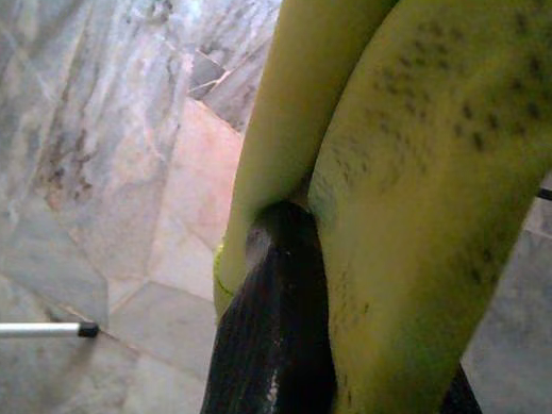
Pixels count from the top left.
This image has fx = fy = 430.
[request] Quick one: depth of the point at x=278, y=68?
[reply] 2.7 inches
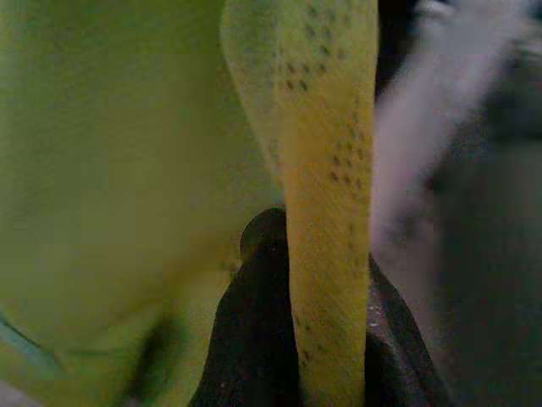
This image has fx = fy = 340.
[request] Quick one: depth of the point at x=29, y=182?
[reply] 3.1 inches
